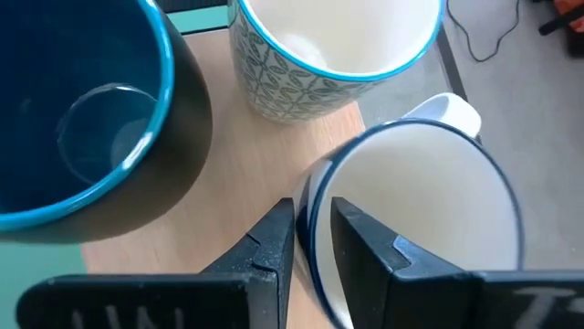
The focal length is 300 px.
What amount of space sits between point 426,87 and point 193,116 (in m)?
1.58

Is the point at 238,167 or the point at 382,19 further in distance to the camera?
the point at 238,167

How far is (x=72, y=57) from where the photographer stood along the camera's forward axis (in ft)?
0.46

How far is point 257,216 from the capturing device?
0.638 feet

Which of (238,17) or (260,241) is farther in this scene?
(238,17)

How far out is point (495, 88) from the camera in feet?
5.28

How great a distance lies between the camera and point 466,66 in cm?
159.0

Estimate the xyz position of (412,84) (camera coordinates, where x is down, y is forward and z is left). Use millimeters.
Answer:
(-401, 1460, -596)

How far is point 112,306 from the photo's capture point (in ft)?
0.12

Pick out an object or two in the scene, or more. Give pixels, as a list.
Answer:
- blue-rimmed white mug (429,219)

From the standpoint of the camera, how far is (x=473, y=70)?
5.227 feet

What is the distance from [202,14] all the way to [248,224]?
0.15 meters

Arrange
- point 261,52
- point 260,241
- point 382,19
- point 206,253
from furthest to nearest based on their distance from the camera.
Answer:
point 206,253 > point 382,19 > point 261,52 > point 260,241

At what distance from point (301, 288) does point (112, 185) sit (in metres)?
0.15

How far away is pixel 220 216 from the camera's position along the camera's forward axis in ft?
0.62

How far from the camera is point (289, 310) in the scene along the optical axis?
19.5 centimetres

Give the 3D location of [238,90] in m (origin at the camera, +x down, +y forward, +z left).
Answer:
(-0.051, 0.203, 0.037)

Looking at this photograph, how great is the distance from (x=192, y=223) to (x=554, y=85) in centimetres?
226.0
